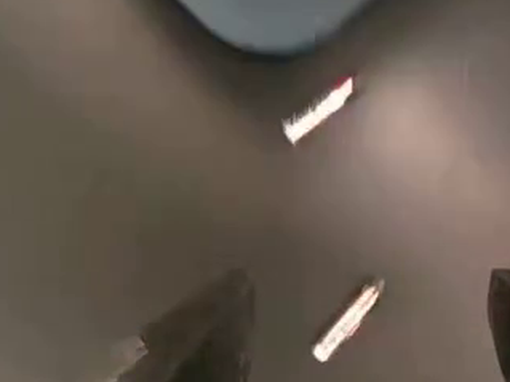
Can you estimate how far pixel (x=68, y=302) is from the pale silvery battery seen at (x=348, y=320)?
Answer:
137 mm
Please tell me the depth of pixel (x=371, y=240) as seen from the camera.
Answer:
249 mm
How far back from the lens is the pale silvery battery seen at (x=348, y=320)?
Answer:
248 mm
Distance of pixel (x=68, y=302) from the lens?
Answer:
265 mm
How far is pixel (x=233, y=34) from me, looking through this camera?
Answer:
254 mm
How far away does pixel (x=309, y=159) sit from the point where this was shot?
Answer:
256 mm
